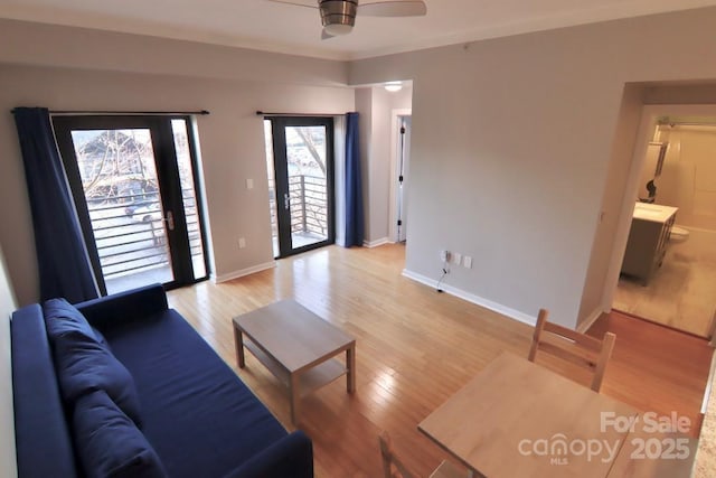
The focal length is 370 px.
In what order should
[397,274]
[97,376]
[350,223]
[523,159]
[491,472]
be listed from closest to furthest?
1. [491,472]
2. [97,376]
3. [523,159]
4. [397,274]
5. [350,223]

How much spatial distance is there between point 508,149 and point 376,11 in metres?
1.95

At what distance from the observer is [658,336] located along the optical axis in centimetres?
346

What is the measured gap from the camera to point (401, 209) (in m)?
6.07

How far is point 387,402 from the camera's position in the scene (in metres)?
2.65

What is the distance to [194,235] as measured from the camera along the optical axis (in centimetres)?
446

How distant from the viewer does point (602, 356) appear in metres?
1.85

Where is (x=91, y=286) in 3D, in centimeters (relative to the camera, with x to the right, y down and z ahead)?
(-253, 45, 348)

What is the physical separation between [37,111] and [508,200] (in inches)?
165

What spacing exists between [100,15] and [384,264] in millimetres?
3951

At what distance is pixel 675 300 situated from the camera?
13.6 feet

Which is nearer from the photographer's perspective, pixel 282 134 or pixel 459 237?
pixel 459 237

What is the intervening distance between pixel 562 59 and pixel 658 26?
2.01 ft

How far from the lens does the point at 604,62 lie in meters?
2.78

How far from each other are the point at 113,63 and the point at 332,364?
309 cm

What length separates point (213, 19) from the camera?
3.02m

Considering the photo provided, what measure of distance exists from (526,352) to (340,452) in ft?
6.19

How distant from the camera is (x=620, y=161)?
125 inches

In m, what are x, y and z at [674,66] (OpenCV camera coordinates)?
(2.17, -1.18, 2.52)

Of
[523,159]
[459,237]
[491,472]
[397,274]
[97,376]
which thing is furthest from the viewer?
[397,274]

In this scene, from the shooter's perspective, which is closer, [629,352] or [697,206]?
[629,352]

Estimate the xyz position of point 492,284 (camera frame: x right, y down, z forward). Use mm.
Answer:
(1427, 485, 3883)

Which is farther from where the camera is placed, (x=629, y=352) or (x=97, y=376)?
(x=629, y=352)
